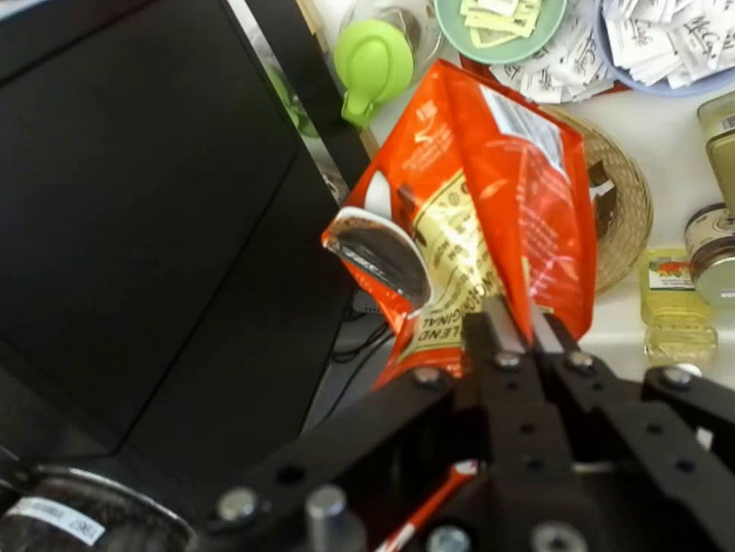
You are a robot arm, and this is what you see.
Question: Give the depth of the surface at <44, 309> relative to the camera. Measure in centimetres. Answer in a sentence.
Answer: In camera coordinates, the surface at <44, 309> has a depth of 30.1 centimetres.

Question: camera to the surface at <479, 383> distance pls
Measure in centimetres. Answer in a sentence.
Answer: Relative to the camera, the surface at <479, 383> sits at a depth of 11.9 centimetres.

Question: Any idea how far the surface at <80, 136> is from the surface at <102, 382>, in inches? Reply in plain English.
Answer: Straight-line distance, the surface at <80, 136> to the surface at <102, 382>: 5.5 inches.

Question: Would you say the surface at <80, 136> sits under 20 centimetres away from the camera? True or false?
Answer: False.

